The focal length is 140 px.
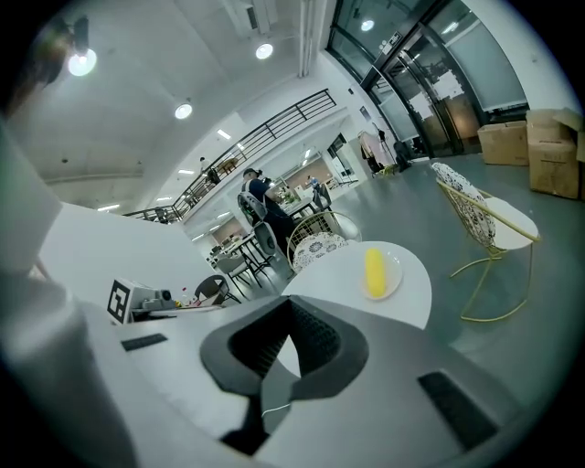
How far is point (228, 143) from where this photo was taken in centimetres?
430.3

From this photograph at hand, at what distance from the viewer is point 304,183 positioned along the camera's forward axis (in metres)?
5.59

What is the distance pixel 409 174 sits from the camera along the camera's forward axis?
8.254 ft

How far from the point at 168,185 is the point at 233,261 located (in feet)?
17.98

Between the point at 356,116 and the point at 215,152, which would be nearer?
the point at 356,116

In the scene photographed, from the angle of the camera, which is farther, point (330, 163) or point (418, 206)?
point (330, 163)

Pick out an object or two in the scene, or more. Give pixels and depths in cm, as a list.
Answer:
- corn cob (375, 271): 32.5 cm

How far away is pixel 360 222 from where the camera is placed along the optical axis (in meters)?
2.27

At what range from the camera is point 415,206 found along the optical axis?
161.3 cm

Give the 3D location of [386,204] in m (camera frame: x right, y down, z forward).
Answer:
(1.727, -0.475, 2.215)

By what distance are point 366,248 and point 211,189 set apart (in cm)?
554.5

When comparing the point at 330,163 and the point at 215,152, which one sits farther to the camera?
the point at 330,163

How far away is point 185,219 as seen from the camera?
4954 millimetres

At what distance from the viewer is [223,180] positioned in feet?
15.11

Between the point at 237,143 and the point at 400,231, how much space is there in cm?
532.7

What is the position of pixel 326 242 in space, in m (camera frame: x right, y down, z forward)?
(0.264, 0.093, 1.012)

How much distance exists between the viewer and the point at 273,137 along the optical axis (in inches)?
168.12

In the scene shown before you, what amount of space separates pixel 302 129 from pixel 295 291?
5167 millimetres
